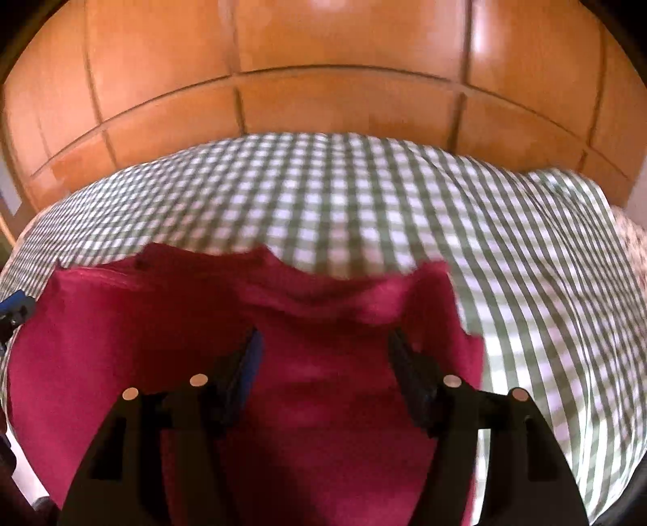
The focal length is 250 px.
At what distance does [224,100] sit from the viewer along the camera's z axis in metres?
0.345

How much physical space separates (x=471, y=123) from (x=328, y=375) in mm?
471

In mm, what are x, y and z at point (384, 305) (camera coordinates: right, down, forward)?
(41, 23, 154)

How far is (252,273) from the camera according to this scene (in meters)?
0.172

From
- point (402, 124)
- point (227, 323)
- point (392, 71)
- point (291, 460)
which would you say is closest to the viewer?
point (291, 460)

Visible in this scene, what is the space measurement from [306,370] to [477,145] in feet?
1.593

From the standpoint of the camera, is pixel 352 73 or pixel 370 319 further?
pixel 352 73

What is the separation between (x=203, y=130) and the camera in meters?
0.386

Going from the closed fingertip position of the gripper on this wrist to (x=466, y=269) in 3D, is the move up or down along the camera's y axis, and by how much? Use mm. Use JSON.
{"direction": "up", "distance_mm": 36}

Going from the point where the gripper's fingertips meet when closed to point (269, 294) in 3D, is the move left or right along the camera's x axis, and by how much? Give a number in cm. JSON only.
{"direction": "left", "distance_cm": 3.5}

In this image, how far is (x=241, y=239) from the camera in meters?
0.223

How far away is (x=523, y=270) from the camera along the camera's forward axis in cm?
19.5

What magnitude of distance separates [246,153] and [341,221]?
0.214m

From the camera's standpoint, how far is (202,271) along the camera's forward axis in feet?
0.564

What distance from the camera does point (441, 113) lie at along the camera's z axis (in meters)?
0.334

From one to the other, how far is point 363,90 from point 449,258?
1.038 feet

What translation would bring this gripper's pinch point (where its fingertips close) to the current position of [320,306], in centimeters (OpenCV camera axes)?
(-0.2, -1.3, 2.7)

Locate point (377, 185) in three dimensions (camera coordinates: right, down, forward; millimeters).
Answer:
(65, -98, 274)

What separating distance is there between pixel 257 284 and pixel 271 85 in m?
0.362

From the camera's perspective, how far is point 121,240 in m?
0.235

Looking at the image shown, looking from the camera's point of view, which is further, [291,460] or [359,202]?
[359,202]

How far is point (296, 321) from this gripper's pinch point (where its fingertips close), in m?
0.026

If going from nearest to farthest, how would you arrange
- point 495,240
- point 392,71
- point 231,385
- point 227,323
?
1. point 231,385
2. point 227,323
3. point 495,240
4. point 392,71

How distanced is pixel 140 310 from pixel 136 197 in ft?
0.872

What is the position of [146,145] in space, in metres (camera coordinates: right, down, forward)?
(-0.391, -0.274, 0.397)

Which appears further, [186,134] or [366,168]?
[186,134]

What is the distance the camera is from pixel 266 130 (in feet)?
1.289
